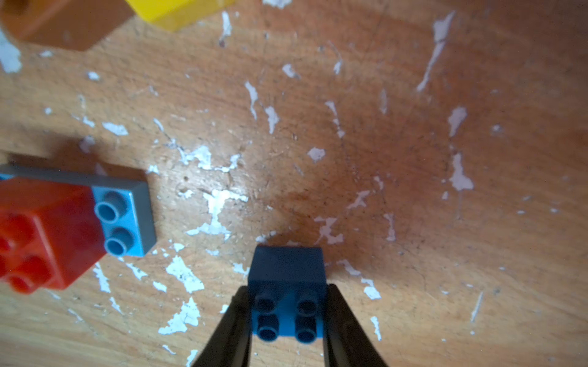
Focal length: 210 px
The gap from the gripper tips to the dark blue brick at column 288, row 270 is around 18 millimeters.
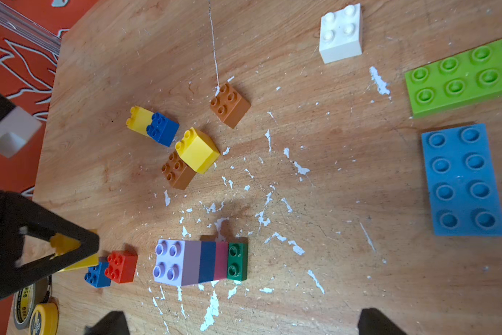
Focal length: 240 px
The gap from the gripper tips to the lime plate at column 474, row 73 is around 201 millimeters.
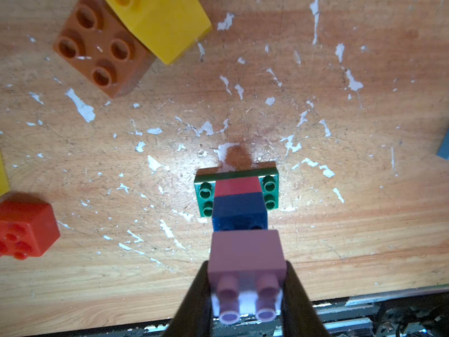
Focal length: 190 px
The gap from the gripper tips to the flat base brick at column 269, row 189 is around 60 millimeters.
